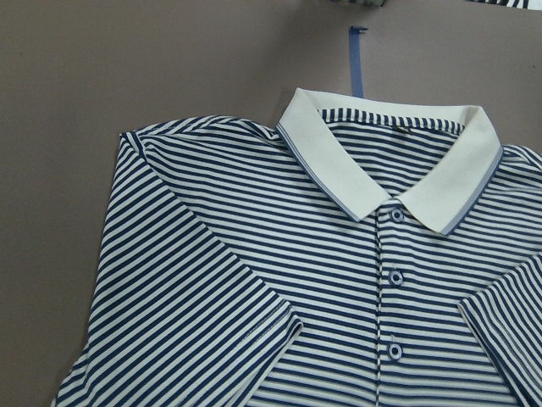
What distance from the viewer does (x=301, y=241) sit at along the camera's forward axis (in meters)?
0.293

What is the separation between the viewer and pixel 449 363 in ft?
0.906

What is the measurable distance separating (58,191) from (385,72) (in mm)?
294

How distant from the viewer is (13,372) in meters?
0.237

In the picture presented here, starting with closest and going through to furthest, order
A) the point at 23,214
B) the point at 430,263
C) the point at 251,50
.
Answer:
the point at 23,214, the point at 430,263, the point at 251,50

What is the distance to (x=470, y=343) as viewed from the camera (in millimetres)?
283

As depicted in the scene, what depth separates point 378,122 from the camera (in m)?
0.334

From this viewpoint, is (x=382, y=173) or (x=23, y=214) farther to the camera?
(x=382, y=173)

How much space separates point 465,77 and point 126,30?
1.034ft

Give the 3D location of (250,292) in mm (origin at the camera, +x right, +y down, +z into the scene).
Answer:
(-15, 60, 274)

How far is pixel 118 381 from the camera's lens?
9.45 inches

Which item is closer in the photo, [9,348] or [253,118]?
[9,348]

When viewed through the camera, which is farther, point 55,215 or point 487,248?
point 487,248

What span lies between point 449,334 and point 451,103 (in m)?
0.207

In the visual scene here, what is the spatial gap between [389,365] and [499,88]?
285mm

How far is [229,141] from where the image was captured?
1.020 ft

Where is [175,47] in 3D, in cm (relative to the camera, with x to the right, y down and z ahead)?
(-8.3, -13.6, 34.0)

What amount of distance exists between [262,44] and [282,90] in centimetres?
5.0

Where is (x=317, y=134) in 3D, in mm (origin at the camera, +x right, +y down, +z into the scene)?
(37, -58, 319)

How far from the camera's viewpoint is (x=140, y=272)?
266mm

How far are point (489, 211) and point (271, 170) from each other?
0.610 feet

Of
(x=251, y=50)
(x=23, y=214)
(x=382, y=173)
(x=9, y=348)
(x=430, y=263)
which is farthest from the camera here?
(x=251, y=50)

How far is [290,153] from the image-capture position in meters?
0.317
